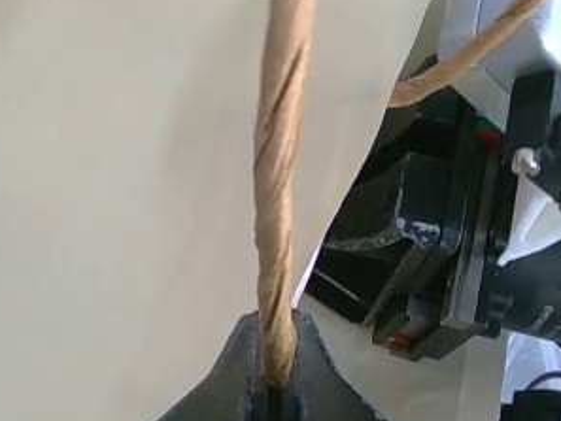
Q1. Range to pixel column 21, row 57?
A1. 245mm

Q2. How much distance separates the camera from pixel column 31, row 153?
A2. 220mm

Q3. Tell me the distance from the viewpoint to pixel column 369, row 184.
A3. 203mm

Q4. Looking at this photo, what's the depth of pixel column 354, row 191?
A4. 210mm

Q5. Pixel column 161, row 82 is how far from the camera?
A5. 213mm

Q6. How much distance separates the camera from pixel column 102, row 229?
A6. 196mm

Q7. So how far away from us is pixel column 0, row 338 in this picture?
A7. 192mm

